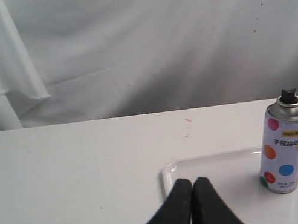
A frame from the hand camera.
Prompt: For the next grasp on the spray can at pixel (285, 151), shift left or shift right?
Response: Right.

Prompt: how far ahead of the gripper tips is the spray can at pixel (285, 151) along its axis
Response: About 29.7 cm.

